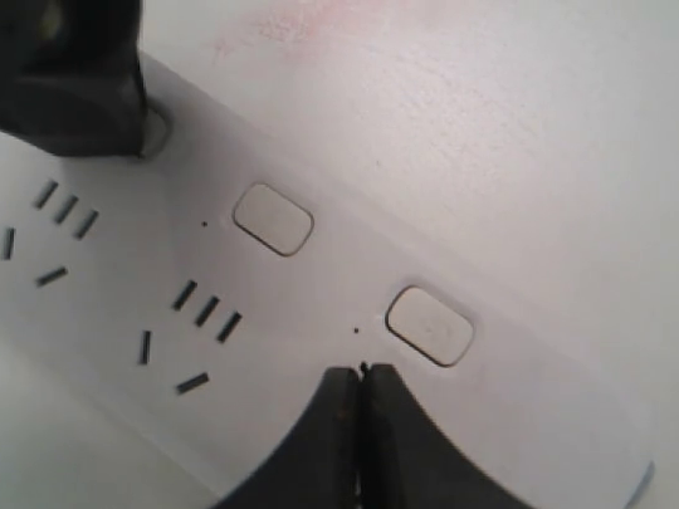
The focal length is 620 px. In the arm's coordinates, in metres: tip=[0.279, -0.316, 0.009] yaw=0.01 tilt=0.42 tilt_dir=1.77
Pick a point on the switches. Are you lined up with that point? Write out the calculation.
Switches: at (429, 326)
Spot straight below the gripper: (373, 410)
Error right in the picture ≈ 0.013 m
Error up in the picture ≈ 0.021 m
Picture right, in the arm's axes = (cos(yaw), sin(yaw)) = (cos(0.01), sin(0.01)) = (1.000, 0.010)
Picture up, in the arm's axes = (-sin(yaw), cos(yaw)) = (-0.010, 1.000)
Move = error right × picture right + error up × picture up = 0.013 × (1.000, 0.010) + 0.021 × (-0.010, 1.000) = (0.013, 0.021) m
Target = tip + move = (0.279, -0.316) + (0.013, 0.021) = (0.292, -0.295) m
Distance to move = √(0.013² + 0.021²) = 0.025 m
Lined up (within 0.02 m)? 0.025 ≥ 0.02, so no
